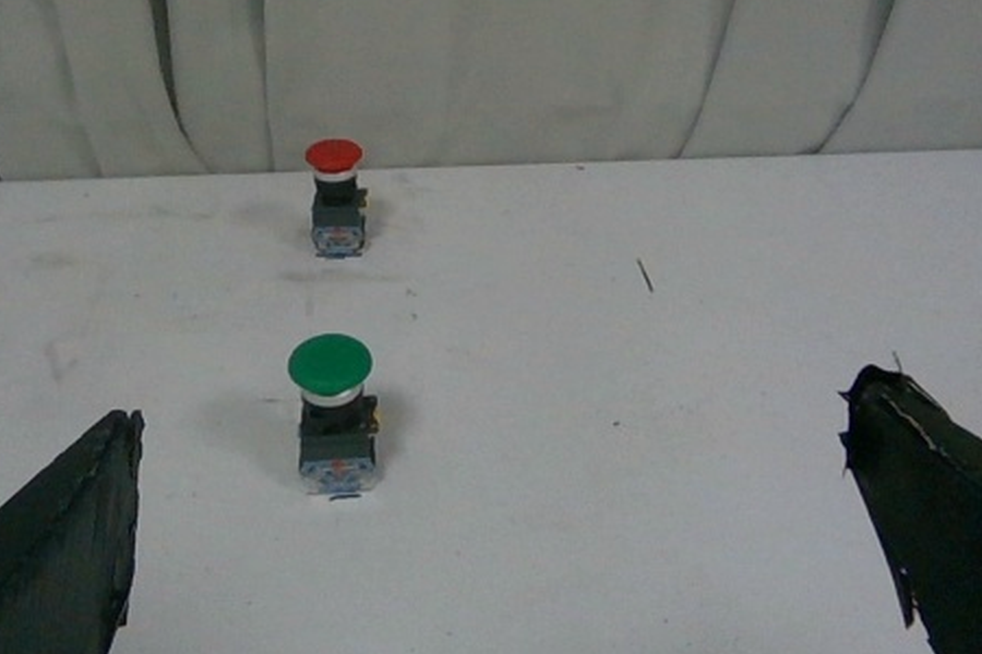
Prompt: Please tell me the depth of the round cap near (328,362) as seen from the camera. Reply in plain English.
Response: That's 0.395 m.

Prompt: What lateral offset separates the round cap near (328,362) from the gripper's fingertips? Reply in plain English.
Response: Roughly 0.037 m left for the round cap near (328,362).

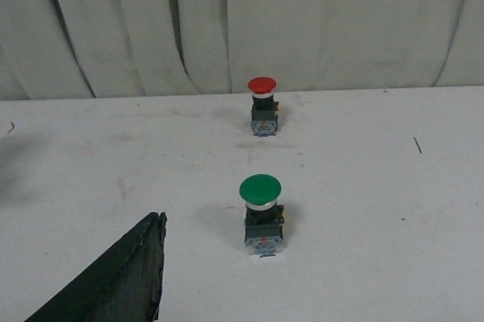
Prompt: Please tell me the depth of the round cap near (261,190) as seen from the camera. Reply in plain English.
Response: That's 0.392 m.

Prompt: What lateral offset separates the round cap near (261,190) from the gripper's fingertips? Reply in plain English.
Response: Roughly 0.035 m left for the round cap near (261,190).

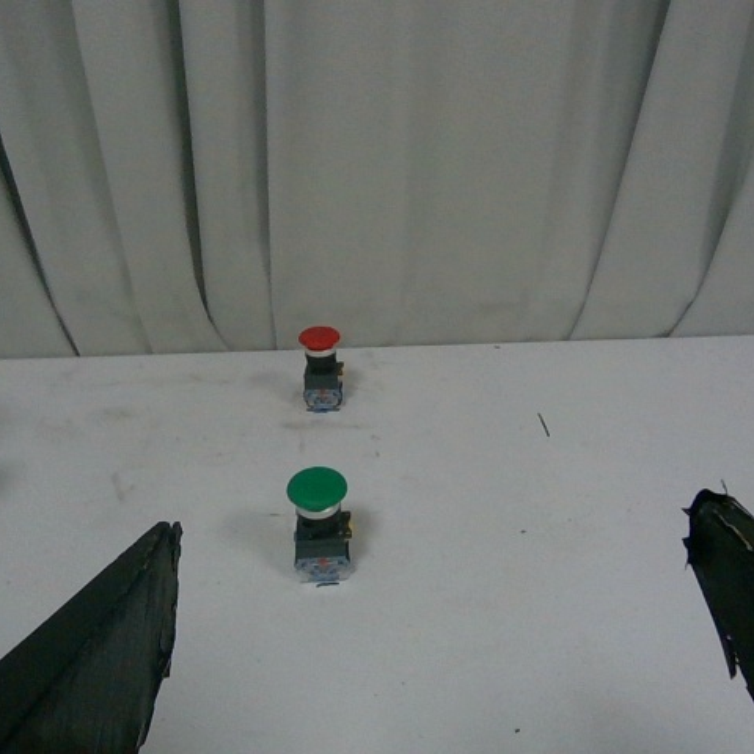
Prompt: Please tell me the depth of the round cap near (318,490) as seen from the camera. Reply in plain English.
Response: That's 0.392 m.

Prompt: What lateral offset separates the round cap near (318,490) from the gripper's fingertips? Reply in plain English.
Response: Roughly 0.035 m left for the round cap near (318,490).

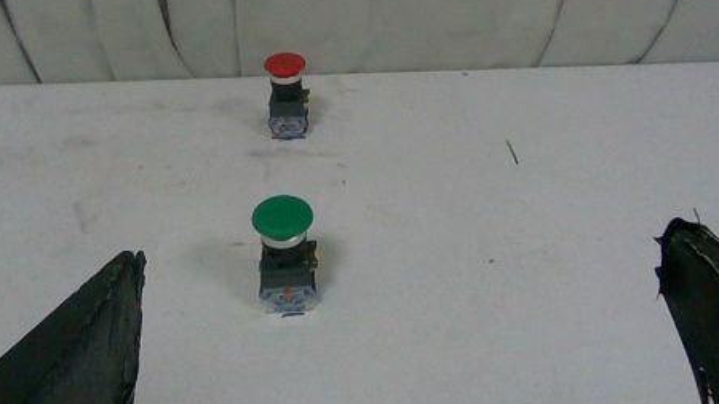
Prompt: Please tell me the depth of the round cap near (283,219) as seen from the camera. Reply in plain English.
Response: That's 0.393 m.

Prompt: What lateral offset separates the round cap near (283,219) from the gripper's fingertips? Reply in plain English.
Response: Roughly 0.035 m left for the round cap near (283,219).

